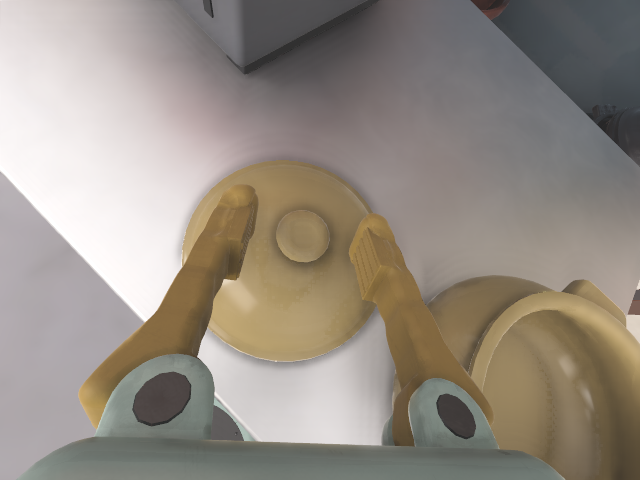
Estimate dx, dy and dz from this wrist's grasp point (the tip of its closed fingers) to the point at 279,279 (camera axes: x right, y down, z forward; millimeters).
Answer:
(-17, 31, 18)

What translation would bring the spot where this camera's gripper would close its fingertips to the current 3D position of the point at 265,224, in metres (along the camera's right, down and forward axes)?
(-0.027, -0.002, 0.024)

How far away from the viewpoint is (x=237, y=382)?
6.49 inches

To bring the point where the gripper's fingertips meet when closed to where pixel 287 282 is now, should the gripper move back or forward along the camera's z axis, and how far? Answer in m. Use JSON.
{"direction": "forward", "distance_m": 0.019}

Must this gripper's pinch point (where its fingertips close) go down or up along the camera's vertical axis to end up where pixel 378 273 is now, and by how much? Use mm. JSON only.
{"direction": "down", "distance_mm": 21}

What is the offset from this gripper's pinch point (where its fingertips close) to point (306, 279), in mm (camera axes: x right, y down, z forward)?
(-2, 32, 21)

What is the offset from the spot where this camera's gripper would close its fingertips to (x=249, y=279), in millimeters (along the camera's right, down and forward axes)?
(-35, 31, 17)

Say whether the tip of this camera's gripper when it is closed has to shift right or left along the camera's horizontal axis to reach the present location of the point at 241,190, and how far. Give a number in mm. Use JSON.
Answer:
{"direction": "left", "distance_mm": 28}

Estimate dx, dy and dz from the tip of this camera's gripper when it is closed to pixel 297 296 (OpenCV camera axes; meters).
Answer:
(-0.007, 0.041, 0.019)

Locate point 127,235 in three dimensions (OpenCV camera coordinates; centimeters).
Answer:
(-12.8, -0.3, 17.2)

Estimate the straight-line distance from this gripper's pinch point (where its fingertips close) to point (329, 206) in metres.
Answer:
0.045

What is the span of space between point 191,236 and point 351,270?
10.8 cm

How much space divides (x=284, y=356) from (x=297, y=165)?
0.138 metres

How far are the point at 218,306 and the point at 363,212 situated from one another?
11.8 cm

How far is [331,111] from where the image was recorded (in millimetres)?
237

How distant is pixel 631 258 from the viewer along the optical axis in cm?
28.3

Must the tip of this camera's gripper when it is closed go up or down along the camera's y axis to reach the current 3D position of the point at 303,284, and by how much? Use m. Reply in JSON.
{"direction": "down", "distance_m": 0.034}

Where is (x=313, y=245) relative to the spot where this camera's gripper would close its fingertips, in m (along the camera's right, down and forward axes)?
(0.003, 0.011, 0.010)

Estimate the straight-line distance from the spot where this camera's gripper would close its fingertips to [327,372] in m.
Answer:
0.110

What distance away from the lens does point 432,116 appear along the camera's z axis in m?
0.266
